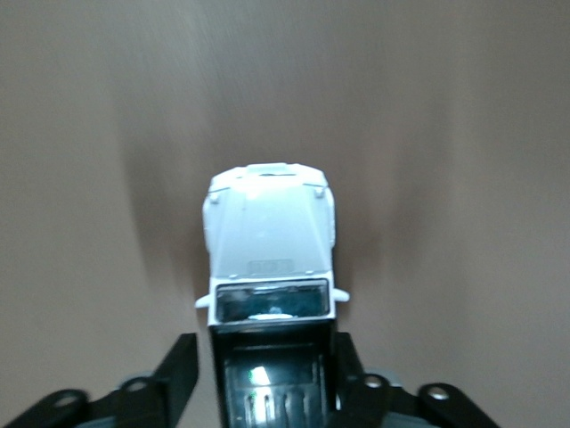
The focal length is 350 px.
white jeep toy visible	Yep
